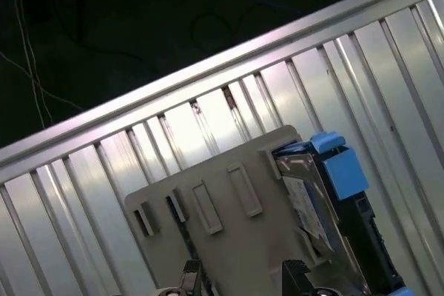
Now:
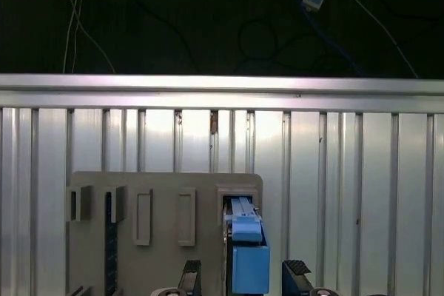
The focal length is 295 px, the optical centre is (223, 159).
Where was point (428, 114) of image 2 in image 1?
[410, 6]
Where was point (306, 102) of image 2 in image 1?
[301, 43]
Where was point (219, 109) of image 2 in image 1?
[228, 84]
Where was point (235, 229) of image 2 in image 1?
[318, 144]
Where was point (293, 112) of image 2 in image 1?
[293, 58]
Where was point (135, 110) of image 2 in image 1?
[155, 118]
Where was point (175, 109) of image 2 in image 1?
[189, 101]
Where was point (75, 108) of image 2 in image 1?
[101, 140]
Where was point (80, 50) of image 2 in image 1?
[54, 113]
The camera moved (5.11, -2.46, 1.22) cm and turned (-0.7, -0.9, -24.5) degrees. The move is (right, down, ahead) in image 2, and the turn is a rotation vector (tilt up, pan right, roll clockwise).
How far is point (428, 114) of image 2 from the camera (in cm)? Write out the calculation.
In image 1: (410, 6)
Lens distortion: small
With the camera's turn undone = (410, 6) rotated by (0.7, 0.9, 24.5) degrees = (466, 94)
Disparity in x = 466 − 428 = 38 px
Pixels from centre = 466 − 223 = 243 px
Depth = (focal length × move right − pixels from centre × move ahead) ÷ disparity = (295 × 5.11 − 243 × 1.22) ÷ 38 = (1507.45 − 296.46) ÷ 38 = 1210.99 ÷ 38 = 31.9 cm
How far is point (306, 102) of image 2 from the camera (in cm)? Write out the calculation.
In image 1: (301, 43)
Lens distortion: small
With the camera's turn undone = (301, 43) rotated by (0.7, 0.9, 24.5) degrees = (349, 83)
Disparity in x = 349 − 306 = 43 px
Pixels from centre = 349 − 223 = 126 px
Depth = (focal length × move right − pixels from centre × move ahead) ÷ disparity = (295 × 5.11 − 126 × 1.22) ÷ 43 = (1507.45 − 153.72) ÷ 43 = 1353.73 ÷ 43 = 31.5 cm
